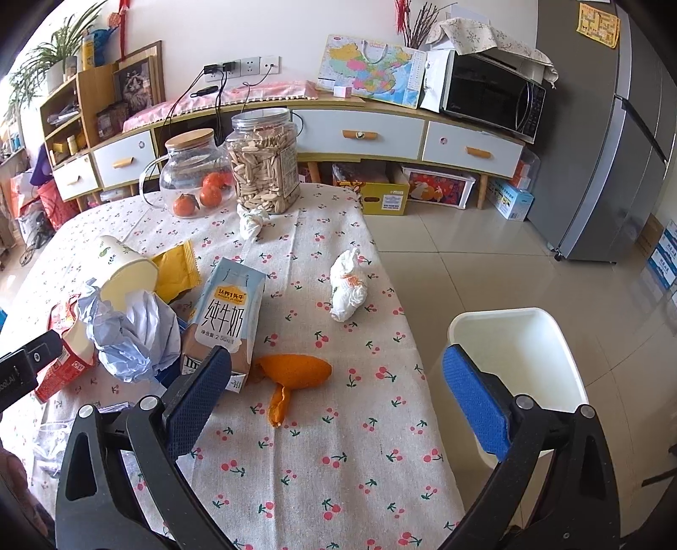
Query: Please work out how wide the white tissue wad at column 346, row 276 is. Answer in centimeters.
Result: 3.5 cm
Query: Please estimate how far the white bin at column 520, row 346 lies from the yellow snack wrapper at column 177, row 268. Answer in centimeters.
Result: 52.2 cm
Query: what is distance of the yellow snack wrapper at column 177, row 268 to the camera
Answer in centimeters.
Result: 21.7 cm
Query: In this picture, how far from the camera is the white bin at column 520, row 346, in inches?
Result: 14.6 in
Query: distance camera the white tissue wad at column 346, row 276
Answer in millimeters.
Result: 266 mm
